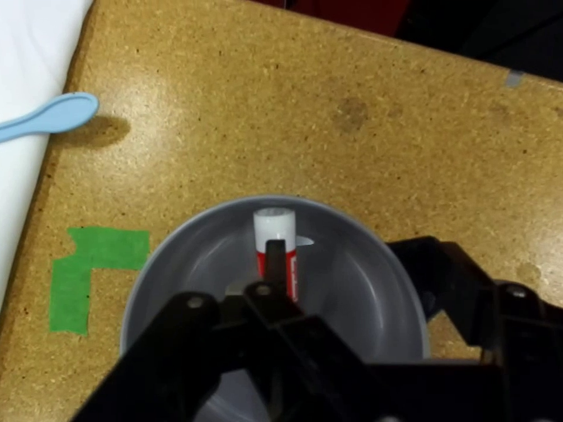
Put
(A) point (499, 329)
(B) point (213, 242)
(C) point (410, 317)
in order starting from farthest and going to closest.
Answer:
(B) point (213, 242) > (C) point (410, 317) > (A) point (499, 329)

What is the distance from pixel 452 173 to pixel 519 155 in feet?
0.120

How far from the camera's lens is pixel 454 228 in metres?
0.226

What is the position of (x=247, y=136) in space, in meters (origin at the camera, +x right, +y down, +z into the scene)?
(-0.018, -0.041, 0.236)

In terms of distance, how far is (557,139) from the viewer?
22.7 centimetres

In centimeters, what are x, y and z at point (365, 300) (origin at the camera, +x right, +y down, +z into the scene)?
(3.8, 4.1, 19.4)

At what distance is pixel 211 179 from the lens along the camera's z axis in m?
0.235

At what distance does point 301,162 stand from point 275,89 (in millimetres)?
43

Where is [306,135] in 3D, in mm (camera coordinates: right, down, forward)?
(14, -41, 234)

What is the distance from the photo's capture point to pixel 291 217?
0.177 m

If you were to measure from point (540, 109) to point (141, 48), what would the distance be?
22.1cm

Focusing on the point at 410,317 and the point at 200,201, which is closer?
the point at 410,317

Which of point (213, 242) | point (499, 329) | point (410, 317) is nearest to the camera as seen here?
point (499, 329)

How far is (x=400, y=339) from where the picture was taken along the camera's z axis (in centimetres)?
17.6

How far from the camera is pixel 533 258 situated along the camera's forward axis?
223 millimetres

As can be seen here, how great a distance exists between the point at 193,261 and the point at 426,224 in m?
0.124

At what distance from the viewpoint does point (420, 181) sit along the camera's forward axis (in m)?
0.229

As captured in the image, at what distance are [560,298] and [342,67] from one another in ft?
0.549

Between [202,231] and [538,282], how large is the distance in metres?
0.173

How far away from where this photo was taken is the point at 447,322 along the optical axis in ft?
0.731

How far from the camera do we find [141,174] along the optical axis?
237 millimetres

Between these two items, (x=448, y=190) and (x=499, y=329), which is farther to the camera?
(x=448, y=190)
